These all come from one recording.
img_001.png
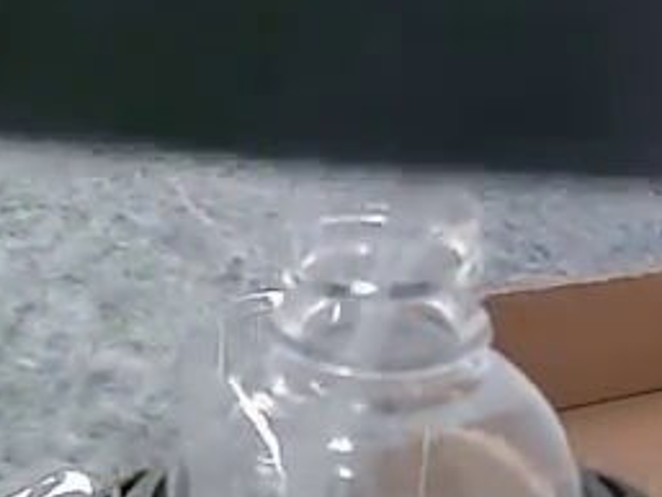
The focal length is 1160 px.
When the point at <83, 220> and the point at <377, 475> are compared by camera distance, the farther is the point at <83, 220>.
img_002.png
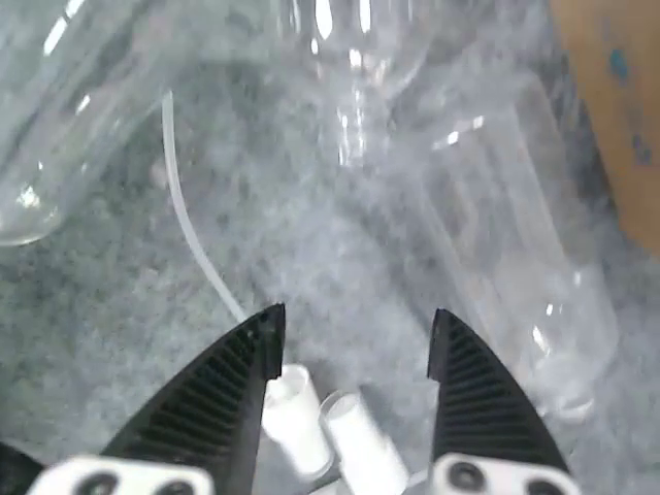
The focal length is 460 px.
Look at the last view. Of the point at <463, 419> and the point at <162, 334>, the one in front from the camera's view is the point at <463, 419>.
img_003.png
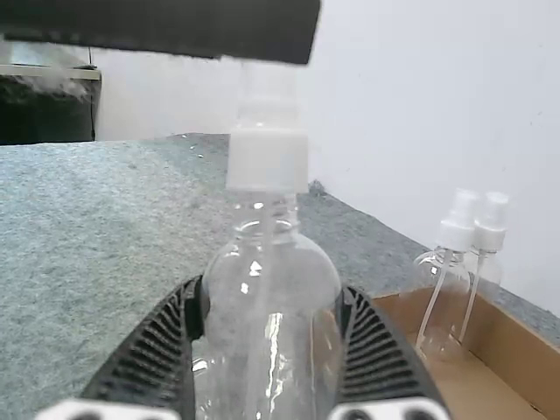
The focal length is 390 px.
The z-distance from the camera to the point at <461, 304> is 33.2 centimetres.
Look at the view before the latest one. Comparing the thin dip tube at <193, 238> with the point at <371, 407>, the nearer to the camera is the thin dip tube at <193, 238>.
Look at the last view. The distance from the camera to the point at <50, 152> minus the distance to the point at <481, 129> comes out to 13.9 centimetres.
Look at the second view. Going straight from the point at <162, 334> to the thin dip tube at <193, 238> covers 4.2 centimetres.
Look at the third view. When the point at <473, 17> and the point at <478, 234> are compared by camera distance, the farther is the point at <473, 17>.
